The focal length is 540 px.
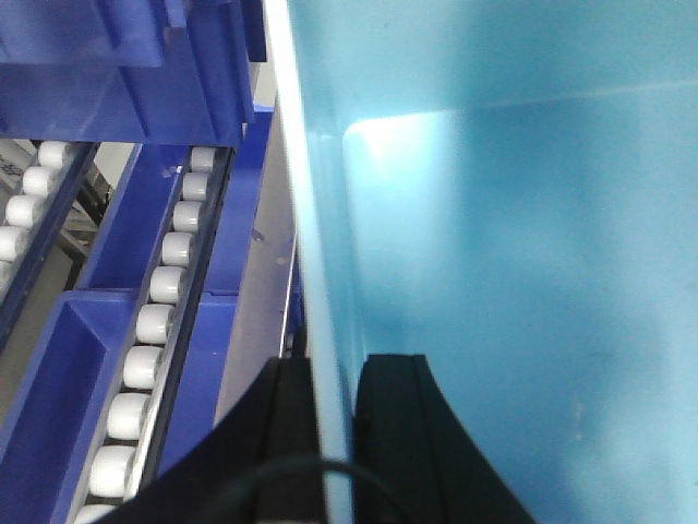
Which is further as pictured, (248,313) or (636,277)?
(248,313)

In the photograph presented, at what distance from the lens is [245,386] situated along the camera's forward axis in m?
0.356

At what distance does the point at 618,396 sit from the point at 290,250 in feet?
0.887

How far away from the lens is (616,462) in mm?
181

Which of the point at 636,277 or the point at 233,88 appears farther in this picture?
the point at 233,88

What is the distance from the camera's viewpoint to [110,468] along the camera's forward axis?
348mm

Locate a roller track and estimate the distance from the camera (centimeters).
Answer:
[153, 317], 41.4 centimeters

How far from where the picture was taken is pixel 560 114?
20.1 centimetres

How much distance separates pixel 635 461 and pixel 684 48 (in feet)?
0.454

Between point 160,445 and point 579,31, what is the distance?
35.6cm

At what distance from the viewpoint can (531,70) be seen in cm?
19.1

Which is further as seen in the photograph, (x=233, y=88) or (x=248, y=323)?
(x=233, y=88)

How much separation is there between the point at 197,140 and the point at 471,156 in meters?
0.346

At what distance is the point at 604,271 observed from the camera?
191 millimetres

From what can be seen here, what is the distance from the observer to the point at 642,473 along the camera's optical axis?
0.585 ft

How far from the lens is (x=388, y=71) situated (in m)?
0.189

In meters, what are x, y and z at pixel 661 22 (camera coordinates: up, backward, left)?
(0.068, -0.174, -0.105)

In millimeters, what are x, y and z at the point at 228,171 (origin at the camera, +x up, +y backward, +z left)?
(64, -535, 103)

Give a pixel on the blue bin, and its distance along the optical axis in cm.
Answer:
(513,241), 19.3 cm
